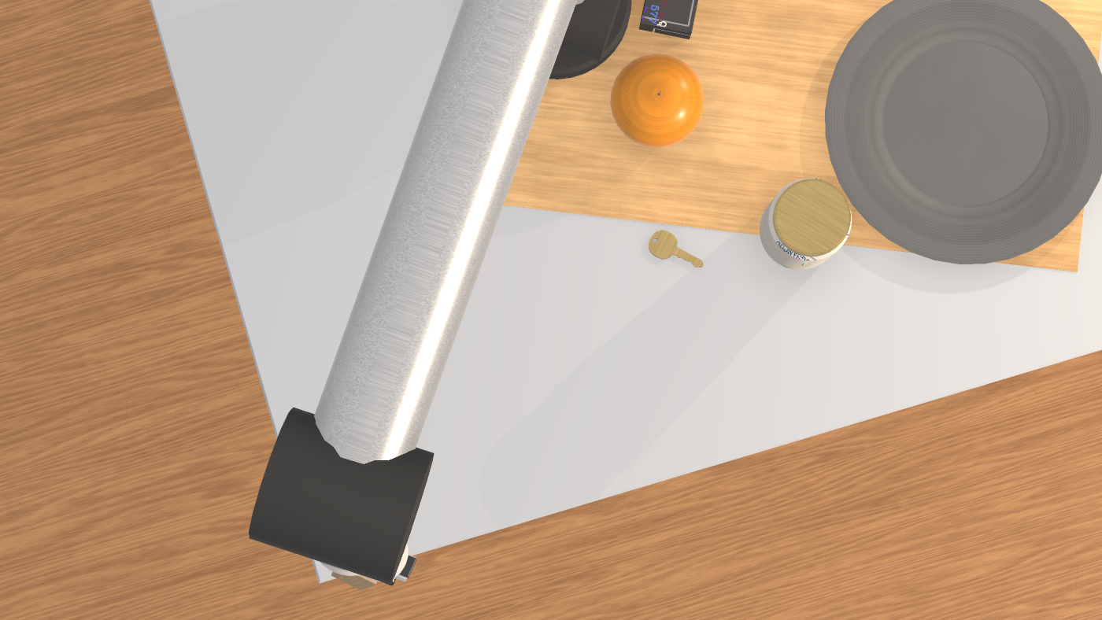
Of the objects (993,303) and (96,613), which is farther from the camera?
(96,613)

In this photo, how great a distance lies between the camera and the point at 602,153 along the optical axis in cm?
243.5

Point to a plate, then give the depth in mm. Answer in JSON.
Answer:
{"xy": [967, 126], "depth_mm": 2436}

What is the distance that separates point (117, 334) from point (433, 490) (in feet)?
2.895

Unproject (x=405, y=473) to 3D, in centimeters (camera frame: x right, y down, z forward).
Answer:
(-10.6, 11.9, 199.6)

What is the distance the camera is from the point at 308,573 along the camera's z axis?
3.170 meters

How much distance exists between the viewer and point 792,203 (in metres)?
2.317

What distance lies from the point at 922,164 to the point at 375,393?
26.10 inches

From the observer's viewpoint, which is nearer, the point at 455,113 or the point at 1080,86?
the point at 455,113

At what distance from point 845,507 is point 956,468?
0.450ft

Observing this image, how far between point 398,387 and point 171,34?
0.584 meters

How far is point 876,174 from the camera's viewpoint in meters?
2.426

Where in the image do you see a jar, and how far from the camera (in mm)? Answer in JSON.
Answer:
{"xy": [805, 223], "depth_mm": 2316}

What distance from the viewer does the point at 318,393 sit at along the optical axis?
2.417 metres

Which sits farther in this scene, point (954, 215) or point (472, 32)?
point (954, 215)

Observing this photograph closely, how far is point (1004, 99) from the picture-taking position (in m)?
2.439

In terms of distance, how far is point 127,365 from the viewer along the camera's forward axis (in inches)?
125.41

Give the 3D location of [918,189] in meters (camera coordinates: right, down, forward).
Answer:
(0.326, -0.107, 2.432)

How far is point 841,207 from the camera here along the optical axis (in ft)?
7.604
